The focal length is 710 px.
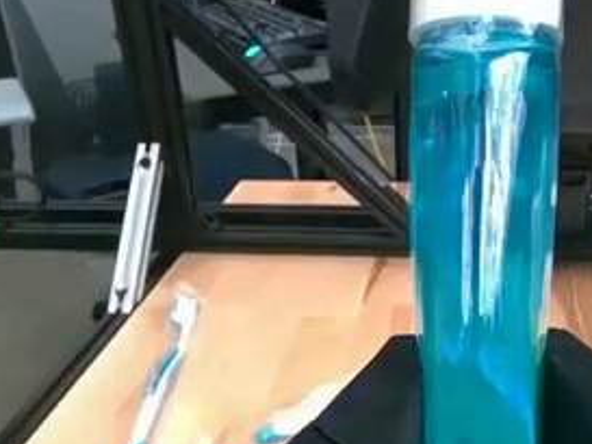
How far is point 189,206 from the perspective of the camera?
0.676 m

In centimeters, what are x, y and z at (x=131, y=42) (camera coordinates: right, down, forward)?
(-13.2, -14.9, 61.6)

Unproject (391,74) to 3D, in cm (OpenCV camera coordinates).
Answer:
(1.6, -2.4, 11.4)

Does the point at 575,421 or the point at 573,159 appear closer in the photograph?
the point at 575,421

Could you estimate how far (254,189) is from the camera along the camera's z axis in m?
0.823

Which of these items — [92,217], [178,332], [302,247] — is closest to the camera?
[178,332]

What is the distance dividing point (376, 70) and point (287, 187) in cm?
71.6

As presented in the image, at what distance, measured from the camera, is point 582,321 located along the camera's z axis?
1.682 feet

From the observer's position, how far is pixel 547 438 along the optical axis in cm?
8.7

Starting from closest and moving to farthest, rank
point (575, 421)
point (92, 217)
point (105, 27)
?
point (575, 421) < point (92, 217) < point (105, 27)

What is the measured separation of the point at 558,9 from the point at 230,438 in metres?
0.391

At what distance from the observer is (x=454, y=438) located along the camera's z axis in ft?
0.294

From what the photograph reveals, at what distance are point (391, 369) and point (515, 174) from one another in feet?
0.099

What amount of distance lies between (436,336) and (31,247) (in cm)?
69.9

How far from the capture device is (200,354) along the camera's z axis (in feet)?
1.744

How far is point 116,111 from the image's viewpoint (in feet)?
6.538

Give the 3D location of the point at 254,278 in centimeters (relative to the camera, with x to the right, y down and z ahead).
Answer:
(-3.3, 4.9, 62.9)

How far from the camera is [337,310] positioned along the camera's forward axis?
565mm

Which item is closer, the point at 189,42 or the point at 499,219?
the point at 499,219

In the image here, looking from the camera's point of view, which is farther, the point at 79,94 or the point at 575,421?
the point at 79,94

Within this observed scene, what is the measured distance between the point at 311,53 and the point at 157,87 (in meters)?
0.573

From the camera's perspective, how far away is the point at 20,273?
102.15 inches

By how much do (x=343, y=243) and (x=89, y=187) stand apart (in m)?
1.183
